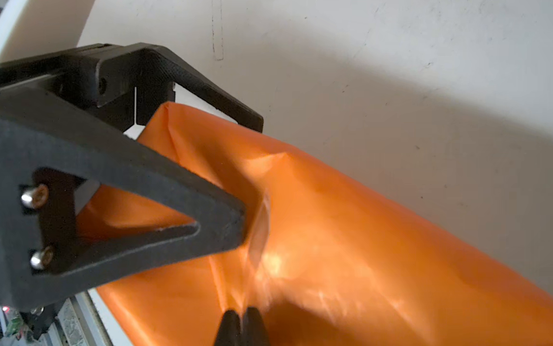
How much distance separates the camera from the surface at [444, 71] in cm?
21.8 centimetres
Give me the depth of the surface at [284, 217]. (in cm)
10.4 centimetres
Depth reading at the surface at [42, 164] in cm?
8.5 centimetres
